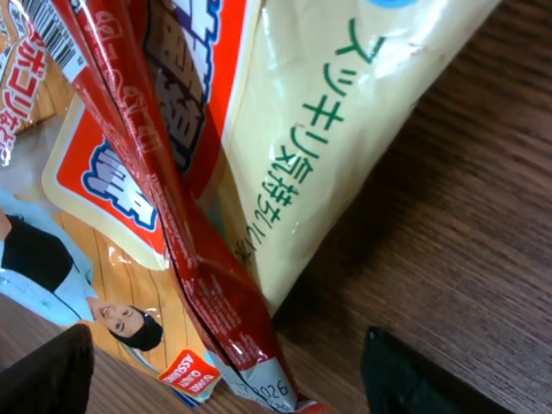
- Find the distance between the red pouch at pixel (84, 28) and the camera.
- That's 7.6cm.
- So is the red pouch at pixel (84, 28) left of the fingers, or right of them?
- The answer is left.
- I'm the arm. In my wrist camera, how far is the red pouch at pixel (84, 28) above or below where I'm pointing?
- 7.3cm up.
